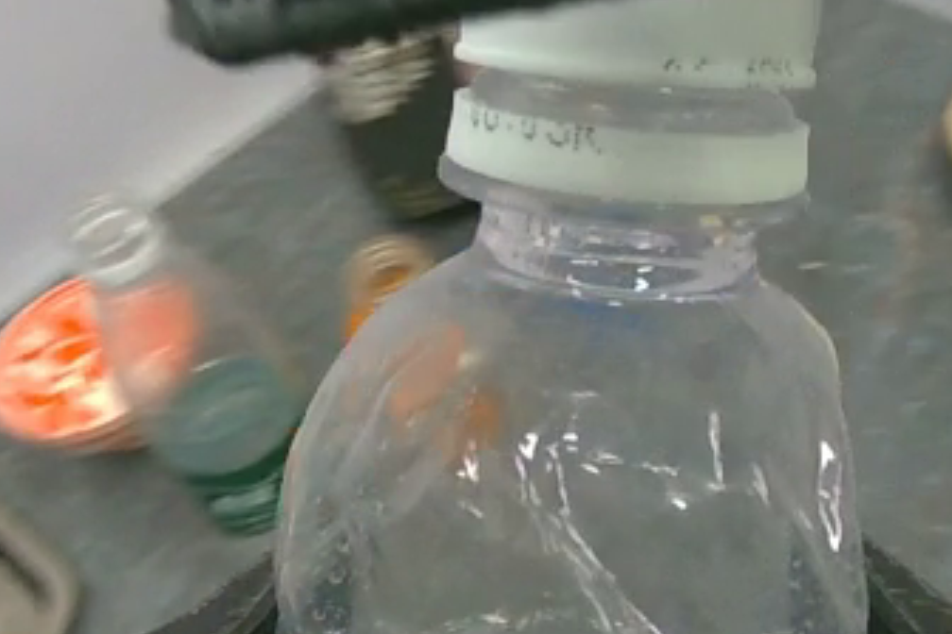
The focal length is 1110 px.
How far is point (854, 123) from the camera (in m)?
0.685
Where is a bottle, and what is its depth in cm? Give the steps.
Location: (202, 377)
Edge pixels: (128, 404), (249, 314)
Apparent span = sqrt((249 - 128)^2 + (404 - 314)^2) = 151 px
Physical span ≈ 5.7 cm
Distance from the camera = focal length * physical span / apparent span = 1110 * 5.7 / 151 = 41.9 cm
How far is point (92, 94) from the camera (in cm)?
69.4
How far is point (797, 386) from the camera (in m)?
0.097
